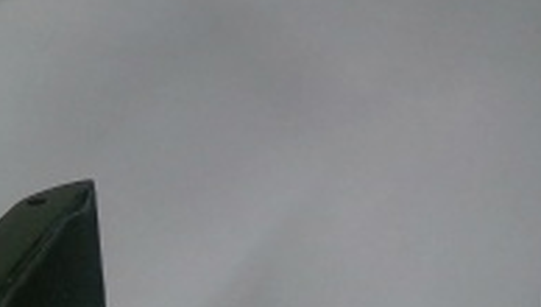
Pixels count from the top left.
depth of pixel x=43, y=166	7.0in.
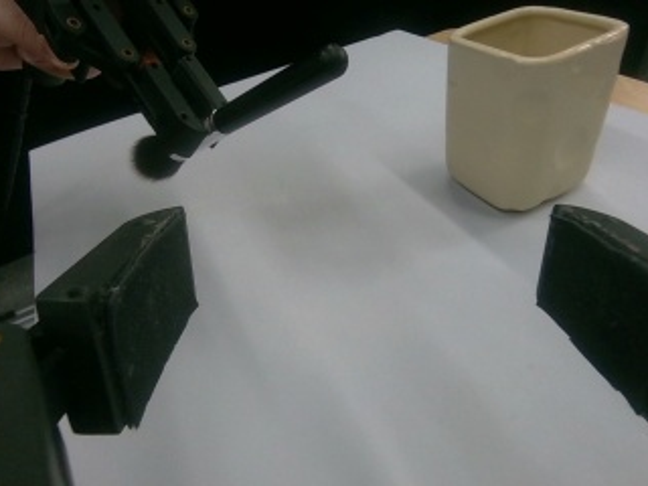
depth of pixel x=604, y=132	14.1in.
